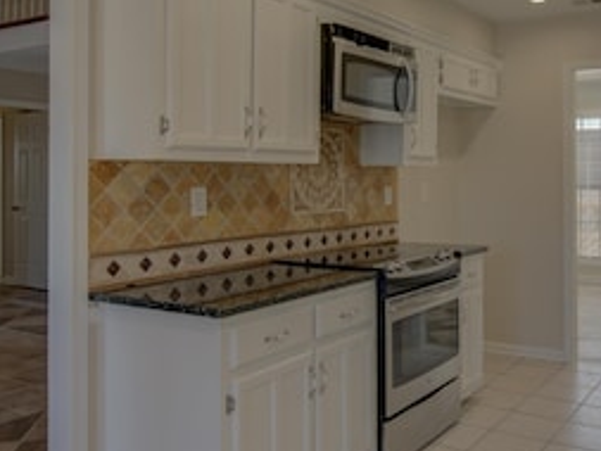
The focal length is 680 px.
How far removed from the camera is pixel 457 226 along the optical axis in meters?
5.24

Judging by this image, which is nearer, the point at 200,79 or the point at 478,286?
the point at 200,79

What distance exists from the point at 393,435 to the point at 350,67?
1.76 meters

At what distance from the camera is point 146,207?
290cm

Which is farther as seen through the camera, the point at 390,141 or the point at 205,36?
the point at 390,141

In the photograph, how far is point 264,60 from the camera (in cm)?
293

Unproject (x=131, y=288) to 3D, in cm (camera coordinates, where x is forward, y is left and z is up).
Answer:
(278, 63, -23)

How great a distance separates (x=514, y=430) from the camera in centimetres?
358

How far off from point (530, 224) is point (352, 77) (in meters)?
2.27

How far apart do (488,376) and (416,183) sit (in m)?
1.41

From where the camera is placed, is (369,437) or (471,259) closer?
(369,437)

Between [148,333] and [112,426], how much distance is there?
42 centimetres

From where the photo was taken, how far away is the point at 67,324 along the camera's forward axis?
267cm

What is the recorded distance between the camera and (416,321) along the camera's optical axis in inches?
129

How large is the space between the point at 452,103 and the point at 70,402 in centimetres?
330

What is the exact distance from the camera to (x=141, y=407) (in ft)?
8.67

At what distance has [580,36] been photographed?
4593 millimetres

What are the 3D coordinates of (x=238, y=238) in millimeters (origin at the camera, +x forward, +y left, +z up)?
(3327, 271, -53)

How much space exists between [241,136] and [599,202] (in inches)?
262

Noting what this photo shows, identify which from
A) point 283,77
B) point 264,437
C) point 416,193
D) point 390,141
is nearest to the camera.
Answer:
point 264,437

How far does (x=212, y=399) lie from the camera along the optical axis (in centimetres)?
240

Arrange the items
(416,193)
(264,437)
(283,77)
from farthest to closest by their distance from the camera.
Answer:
(416,193)
(283,77)
(264,437)

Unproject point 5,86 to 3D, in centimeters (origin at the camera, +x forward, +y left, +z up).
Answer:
(758, 301, 149)
